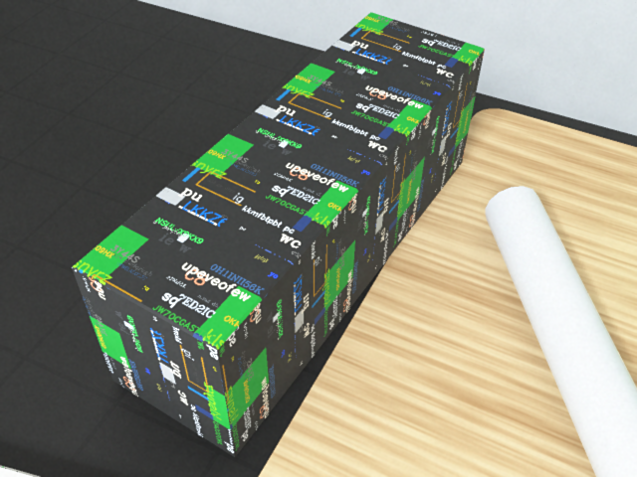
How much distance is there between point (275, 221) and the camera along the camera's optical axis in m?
0.241

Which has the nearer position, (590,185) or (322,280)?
(322,280)

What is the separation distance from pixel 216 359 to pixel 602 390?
0.134 metres

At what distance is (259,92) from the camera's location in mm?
409

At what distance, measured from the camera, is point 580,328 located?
263 millimetres

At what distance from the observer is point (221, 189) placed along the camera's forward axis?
25.2cm

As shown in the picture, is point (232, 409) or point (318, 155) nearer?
point (232, 409)

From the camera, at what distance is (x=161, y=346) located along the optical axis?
0.227m

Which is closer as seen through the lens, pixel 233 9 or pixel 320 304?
pixel 320 304

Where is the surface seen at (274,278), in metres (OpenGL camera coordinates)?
(-0.014, -0.013, -0.223)

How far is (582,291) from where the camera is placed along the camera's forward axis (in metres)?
0.278

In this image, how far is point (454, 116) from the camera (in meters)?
0.320

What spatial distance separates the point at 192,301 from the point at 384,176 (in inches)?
3.68

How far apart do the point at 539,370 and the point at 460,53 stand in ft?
0.458

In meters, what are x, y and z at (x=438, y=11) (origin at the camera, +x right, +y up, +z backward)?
(0.121, 0.230, -0.721)

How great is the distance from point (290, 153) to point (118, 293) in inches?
3.31

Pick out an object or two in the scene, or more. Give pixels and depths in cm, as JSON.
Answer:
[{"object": "box", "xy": [280, 228], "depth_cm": 23.9}]

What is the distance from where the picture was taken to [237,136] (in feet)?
0.893
